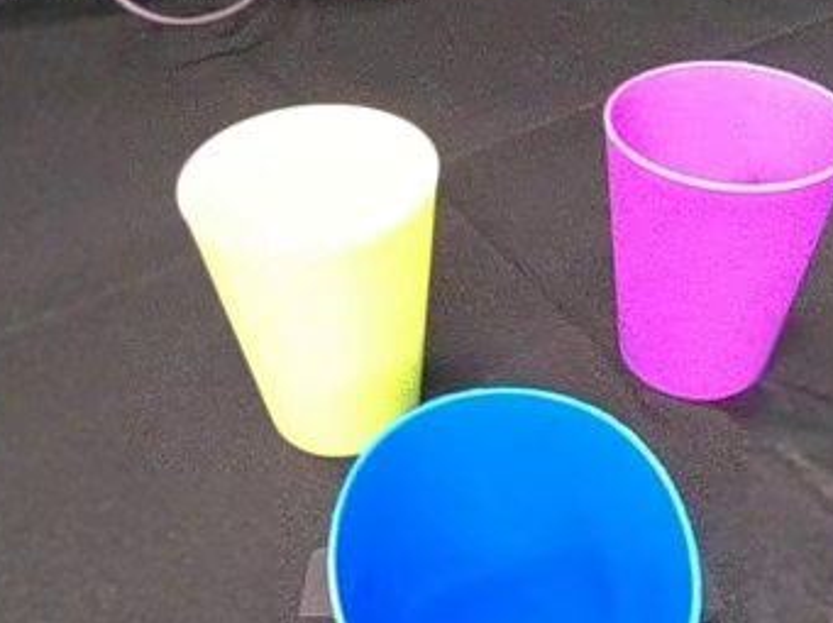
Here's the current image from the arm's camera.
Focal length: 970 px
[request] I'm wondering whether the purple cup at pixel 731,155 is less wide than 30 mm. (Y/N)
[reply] N
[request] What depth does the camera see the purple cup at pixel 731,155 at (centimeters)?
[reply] Around 28.4 cm
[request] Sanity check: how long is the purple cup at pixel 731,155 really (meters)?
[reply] Around 0.095 m
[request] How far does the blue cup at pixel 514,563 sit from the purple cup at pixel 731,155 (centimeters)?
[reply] Around 15.1 cm
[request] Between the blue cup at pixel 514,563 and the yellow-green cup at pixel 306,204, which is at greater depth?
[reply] The yellow-green cup
